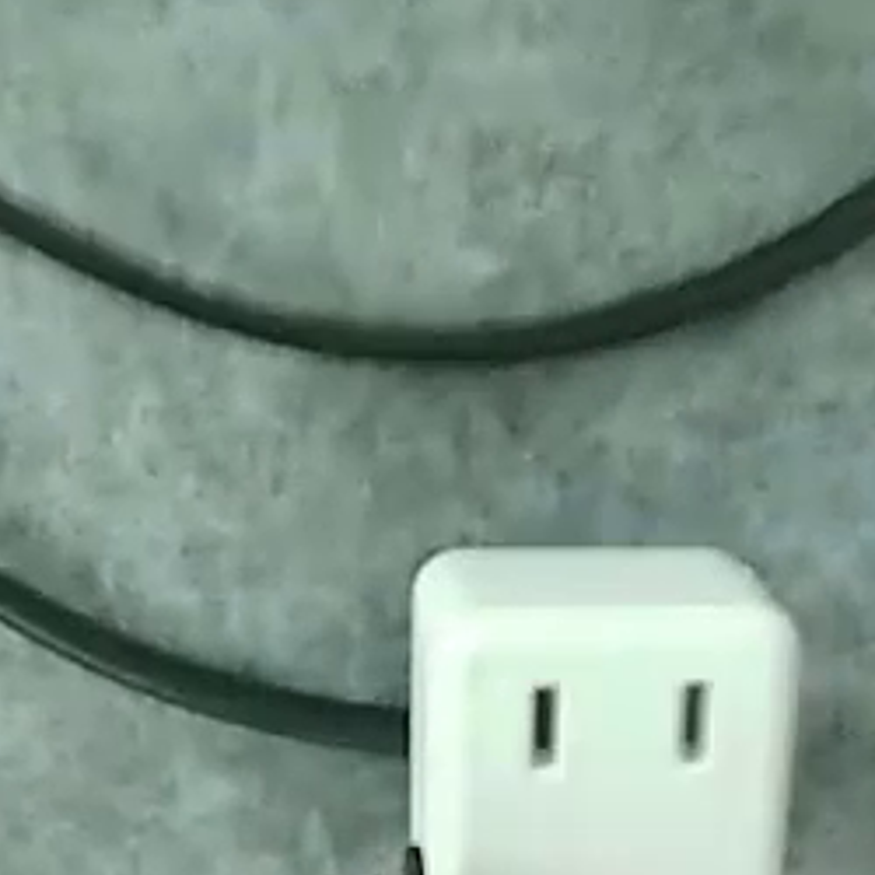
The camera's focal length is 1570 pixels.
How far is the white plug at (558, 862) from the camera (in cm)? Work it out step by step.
True span ≈ 2.9 cm
Endpoints: (425, 862), (782, 862)
Span in pixels = 782 − 425 = 357 px
Distance = focal length × true span ÷ span in pixels = 1570 × 2.9 ÷ 357 = 12.8 cm
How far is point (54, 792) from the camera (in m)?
0.145
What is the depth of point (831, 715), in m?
0.157
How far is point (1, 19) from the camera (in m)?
0.142
